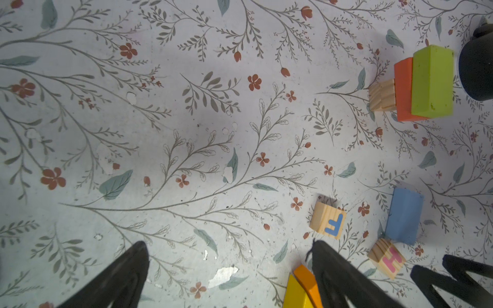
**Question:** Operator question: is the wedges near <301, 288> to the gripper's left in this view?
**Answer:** No

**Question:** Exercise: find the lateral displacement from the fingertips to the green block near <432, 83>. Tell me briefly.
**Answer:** 19.0 cm to the right.

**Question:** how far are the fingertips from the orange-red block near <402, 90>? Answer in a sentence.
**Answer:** I'd put it at 23.4 cm.

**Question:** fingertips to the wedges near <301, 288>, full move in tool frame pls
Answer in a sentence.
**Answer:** The hand-frame displacement from the fingertips to the wedges near <301, 288> is 7.0 cm to the right, 10.4 cm down and 3.6 cm forward.

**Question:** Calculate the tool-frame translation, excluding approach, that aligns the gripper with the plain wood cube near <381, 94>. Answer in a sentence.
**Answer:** The gripper should go 18.0 cm to the right and 5.3 cm up.

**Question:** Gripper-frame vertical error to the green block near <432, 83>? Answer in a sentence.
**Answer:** It's 6.9 cm up.

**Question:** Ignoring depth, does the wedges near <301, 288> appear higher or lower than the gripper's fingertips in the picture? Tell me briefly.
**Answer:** In the picture, the wedges near <301, 288> appears lower than the gripper's fingertips.

